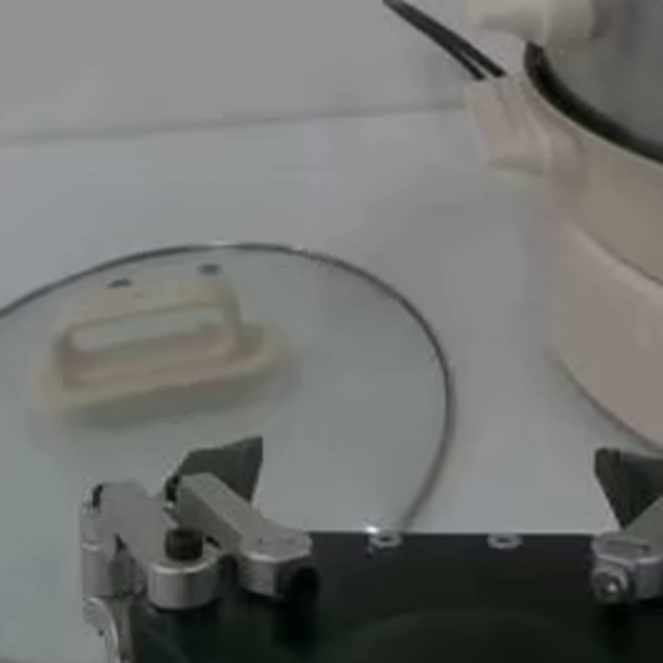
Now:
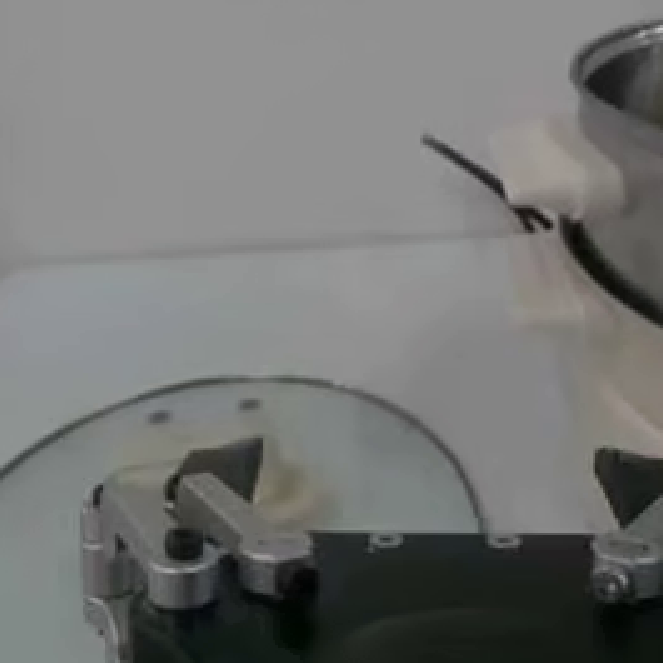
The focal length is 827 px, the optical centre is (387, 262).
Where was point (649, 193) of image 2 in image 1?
[619, 11]
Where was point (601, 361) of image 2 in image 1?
[568, 199]
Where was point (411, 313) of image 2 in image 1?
[374, 182]
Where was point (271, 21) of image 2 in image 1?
out of view
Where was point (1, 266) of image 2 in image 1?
out of view
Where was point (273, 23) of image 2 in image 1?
out of view
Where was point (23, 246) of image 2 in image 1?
out of view
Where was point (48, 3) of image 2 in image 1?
out of view
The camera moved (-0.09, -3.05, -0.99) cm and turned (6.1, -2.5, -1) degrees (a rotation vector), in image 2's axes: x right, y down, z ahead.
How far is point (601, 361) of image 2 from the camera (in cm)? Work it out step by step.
Match in image 1: (568, 199)
Lens distortion: small
Without the rotation = (568, 199) rotated by (-6.1, 2.5, 1) degrees = (606, 290)
Parallax in y = 290 - 361 = -71 px
Pixels from centre = 290 - 262 = 28 px
Depth = (focal length * move down - pixels from centre * move ahead) / parallax = (827 * (-3.05) - 28 * (-0.99)) / (-71) = (-2522.35 - (-27.72)) / (-71) = -2494.63 / (-71) = 35.1 cm
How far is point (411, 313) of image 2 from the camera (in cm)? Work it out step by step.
Match in image 1: (374, 182)
Lens distortion: small
Without the rotation = (374, 182) rotated by (-6.1, 2.5, 1) degrees = (411, 270)
Parallax in y = 270 - 313 = -43 px
Pixels from centre = 270 - 262 = 8 px
Depth = (focal length * move down - pixels from centre * move ahead) / parallax = (827 * (-3.05) - 8 * (-0.99)) / (-43) = (-2522.35 - (-7.92)) / (-43) = -2514.43 / (-43) = 58.5 cm
